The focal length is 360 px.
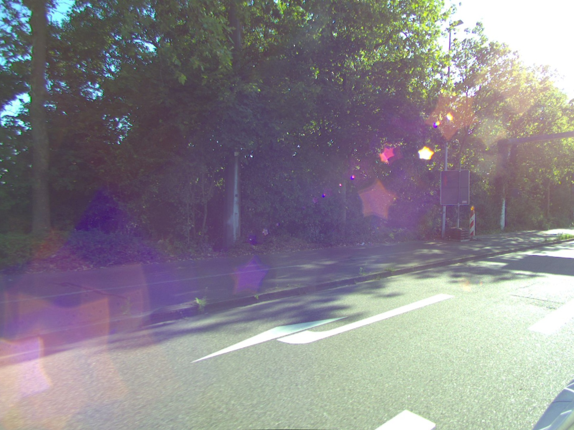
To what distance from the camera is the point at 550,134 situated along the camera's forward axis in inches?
883

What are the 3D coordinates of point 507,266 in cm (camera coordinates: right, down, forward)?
(612, 137, 984)

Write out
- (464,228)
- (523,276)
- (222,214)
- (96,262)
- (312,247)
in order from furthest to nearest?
(464,228) > (312,247) > (222,214) > (523,276) > (96,262)

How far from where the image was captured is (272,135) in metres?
9.96

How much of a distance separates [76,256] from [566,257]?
1421 centimetres

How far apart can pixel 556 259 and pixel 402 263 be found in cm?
574

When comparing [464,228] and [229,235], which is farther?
[464,228]

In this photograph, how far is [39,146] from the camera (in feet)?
25.2

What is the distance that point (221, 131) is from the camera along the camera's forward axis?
29.2 ft

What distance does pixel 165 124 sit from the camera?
8151mm

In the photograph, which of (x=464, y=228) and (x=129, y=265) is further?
(x=464, y=228)

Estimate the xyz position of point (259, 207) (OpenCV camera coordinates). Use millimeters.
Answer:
(-834, -217, 10928)

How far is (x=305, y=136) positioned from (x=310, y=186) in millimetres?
2370

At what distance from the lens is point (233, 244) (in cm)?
1047

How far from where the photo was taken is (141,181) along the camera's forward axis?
33.1 feet

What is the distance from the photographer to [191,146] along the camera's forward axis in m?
8.94

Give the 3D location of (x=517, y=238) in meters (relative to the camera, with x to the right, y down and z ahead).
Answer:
(11.45, 1.13, 17.59)

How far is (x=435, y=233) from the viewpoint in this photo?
58.2 feet

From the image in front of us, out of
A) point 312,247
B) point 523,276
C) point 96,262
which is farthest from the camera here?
point 312,247

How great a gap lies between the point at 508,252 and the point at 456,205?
784cm

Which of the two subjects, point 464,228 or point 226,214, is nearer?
point 226,214

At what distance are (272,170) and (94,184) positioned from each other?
487cm

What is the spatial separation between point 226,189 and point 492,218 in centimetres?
1866
